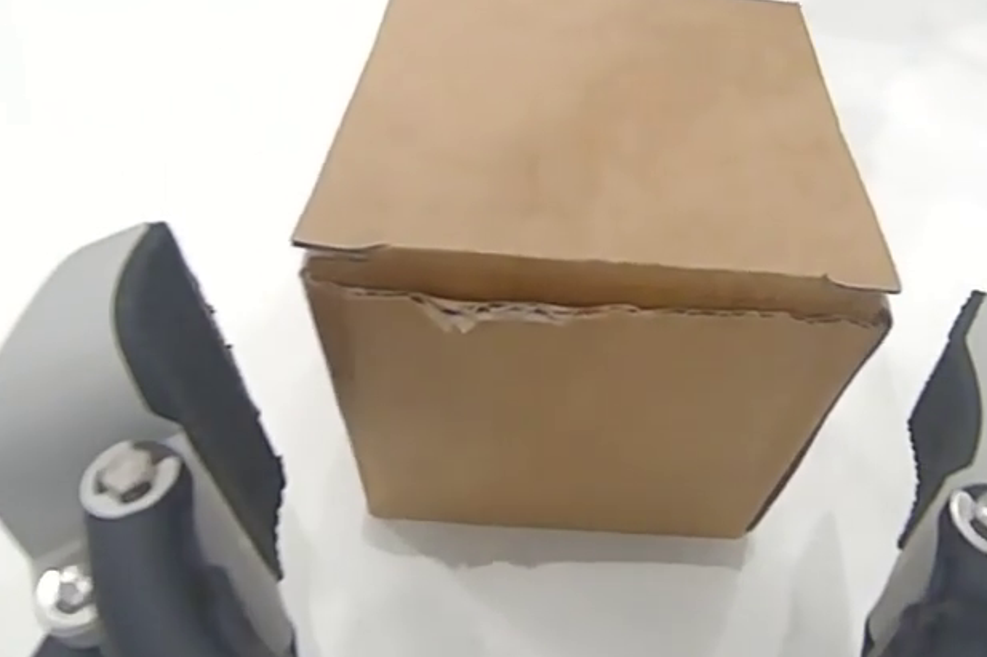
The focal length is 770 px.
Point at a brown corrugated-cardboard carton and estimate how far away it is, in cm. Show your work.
Pixel: (599, 272)
Edge pixels: (296, 236), (894, 276)
Size in the image = sqrt((894 - 296)^2 + (276 - 236)^2) = 599 px
Actual size: about 7.7 cm
Depth = focal length * actual size / size in the image = 770 * 7.7 / 599 = 9.9 cm
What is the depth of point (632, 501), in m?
0.150
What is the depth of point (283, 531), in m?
0.167
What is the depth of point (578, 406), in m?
0.120
